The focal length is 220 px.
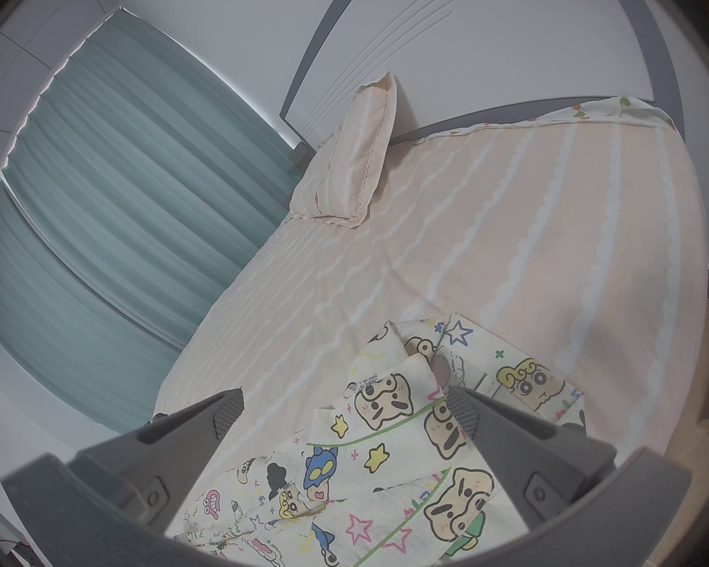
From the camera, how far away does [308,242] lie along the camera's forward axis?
2.023 feet

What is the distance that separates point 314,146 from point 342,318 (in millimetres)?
1144

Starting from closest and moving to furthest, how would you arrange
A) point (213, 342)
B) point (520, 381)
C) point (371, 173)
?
point (520, 381)
point (371, 173)
point (213, 342)

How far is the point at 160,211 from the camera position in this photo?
3.536ft

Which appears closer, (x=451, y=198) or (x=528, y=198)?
(x=528, y=198)

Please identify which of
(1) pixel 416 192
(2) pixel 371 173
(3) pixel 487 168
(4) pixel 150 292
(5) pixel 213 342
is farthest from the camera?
(4) pixel 150 292

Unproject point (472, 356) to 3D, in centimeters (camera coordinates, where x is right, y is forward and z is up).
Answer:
(10.1, 16.7, -6.2)

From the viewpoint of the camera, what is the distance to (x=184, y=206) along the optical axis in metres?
1.15

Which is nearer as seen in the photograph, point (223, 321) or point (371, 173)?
point (371, 173)

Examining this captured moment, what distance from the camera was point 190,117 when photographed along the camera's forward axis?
96.8 cm

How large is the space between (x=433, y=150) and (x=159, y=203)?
161.9 cm

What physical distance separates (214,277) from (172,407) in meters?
0.97

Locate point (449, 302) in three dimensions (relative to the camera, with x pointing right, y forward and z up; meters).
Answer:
(0.100, 0.217, -0.020)

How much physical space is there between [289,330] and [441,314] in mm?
283

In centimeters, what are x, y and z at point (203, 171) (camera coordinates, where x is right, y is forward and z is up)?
(-100.3, 114.8, 75.9)

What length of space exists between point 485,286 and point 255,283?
2.546 feet

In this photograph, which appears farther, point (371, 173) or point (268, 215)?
point (268, 215)

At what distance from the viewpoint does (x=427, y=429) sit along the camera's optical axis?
12.6 cm

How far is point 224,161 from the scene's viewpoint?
1.20m

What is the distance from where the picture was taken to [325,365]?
276mm

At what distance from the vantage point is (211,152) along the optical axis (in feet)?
3.72

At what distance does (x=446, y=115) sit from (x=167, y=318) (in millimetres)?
1979

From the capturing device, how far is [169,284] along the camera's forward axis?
4.058 ft
